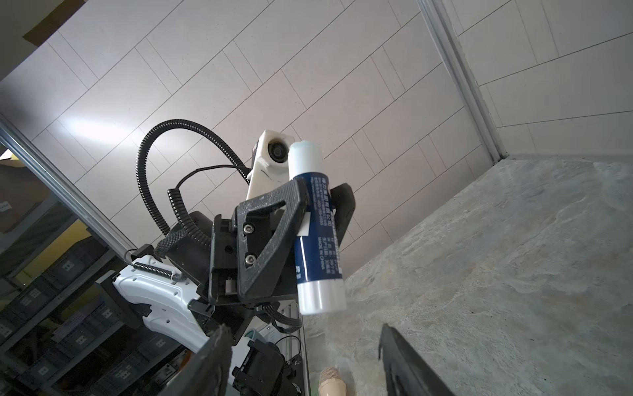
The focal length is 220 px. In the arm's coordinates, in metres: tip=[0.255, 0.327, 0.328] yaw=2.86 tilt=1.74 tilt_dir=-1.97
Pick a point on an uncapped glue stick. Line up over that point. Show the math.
Uncapped glue stick: at (316, 236)
Going straight down, the gripper lands: below the image
Error right in the image ≈ 0.024 m
Error up in the image ≈ 0.034 m
Image right, in the arm's axes = (cos(yaw), sin(yaw)) = (cos(2.86), sin(2.86)) = (-0.961, 0.278)
Image up, in the arm's axes = (-sin(yaw), cos(yaw)) = (-0.278, -0.961)
Move = error right · image right + error up · image up = 0.024 · (-0.961, 0.278) + 0.034 · (-0.278, -0.961) = (-0.033, -0.026) m
Target = tip + move = (0.255, 0.327) + (-0.033, -0.026) = (0.222, 0.301) m
Distance to move = √((-0.033)² + (-0.026)²) = 0.042 m
Already lined up (within 0.02 m)? 0.042 ≥ 0.02, so no
